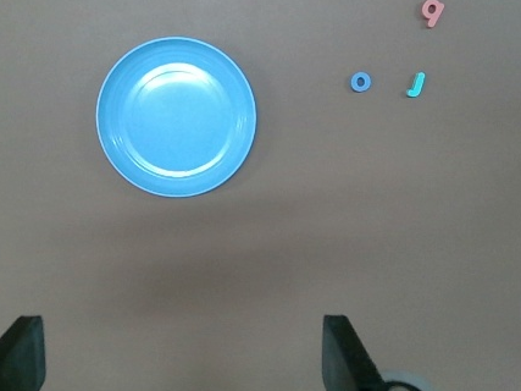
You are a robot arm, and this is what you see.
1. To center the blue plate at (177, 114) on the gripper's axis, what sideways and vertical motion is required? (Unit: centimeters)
Left: 3.8 cm and up: 6.5 cm.
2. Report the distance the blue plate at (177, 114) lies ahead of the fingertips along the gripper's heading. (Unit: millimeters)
442 mm.
